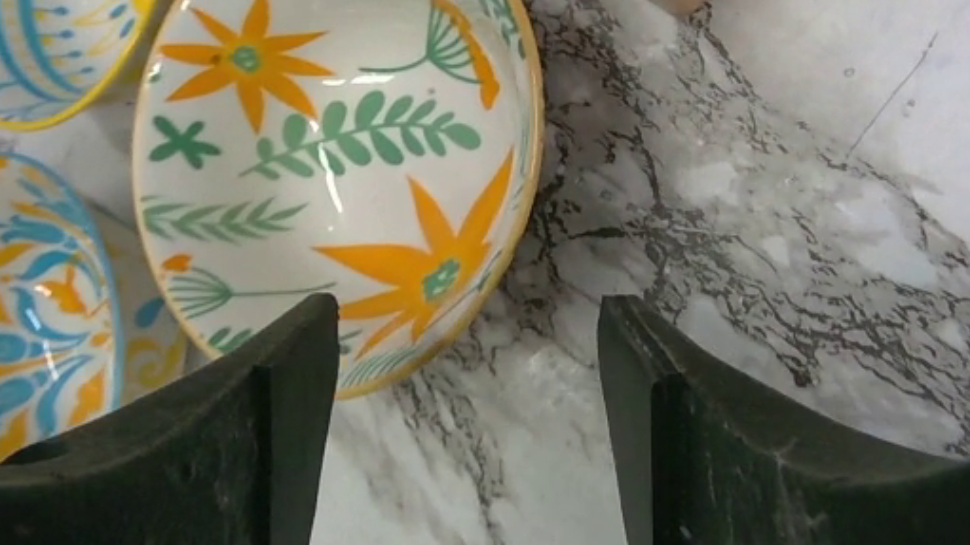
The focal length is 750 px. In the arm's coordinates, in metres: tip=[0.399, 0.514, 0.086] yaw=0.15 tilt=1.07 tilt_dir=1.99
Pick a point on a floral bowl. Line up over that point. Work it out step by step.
Floral bowl: pixel (8, 340)
Spot straight below the gripper: (483, 307)
Gap right in the picture ≈ -0.214 m
Gap up in the picture ≈ -0.010 m
Picture right, in the arm's axes = (cos(yaw), sin(yaw)) = (cos(0.15), sin(0.15)) = (0.989, 0.149)
Picture up, in the arm's axes = (-sin(yaw), cos(yaw)) = (-0.149, 0.989)
Move = gap right * picture right + gap up * picture up = -0.214 * (0.989, 0.149) + (-0.010) * (-0.149, 0.989) = (-0.210, -0.042) m
Target = tip + move = (0.399, 0.514) + (-0.210, -0.042) = (0.189, 0.472) m
Length of the move = sqrt((-0.210)^2 + (-0.042)^2) = 0.214 m
Lined up before moving (within 0.02 m)? 0.214 >= 0.02, so no
